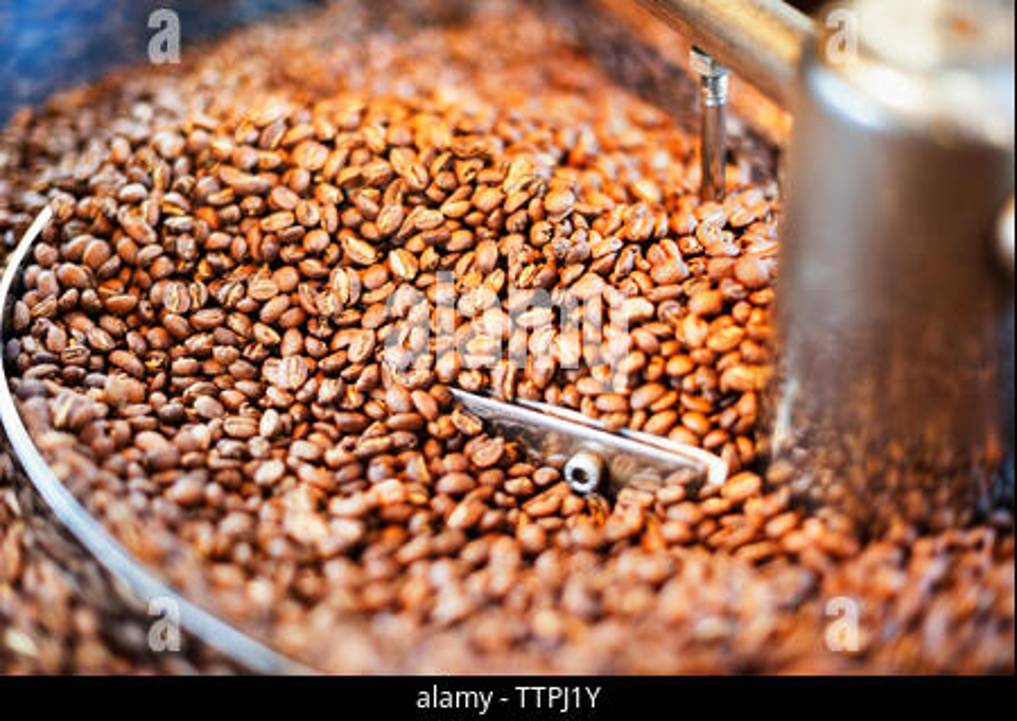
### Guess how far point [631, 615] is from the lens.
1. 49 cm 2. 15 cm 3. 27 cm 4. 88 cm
1. 49 cm

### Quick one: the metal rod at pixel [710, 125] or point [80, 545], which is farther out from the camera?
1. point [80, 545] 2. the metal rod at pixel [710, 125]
2. the metal rod at pixel [710, 125]

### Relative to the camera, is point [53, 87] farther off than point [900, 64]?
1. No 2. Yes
2. Yes

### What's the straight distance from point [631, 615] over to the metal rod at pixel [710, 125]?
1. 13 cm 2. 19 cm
2. 19 cm

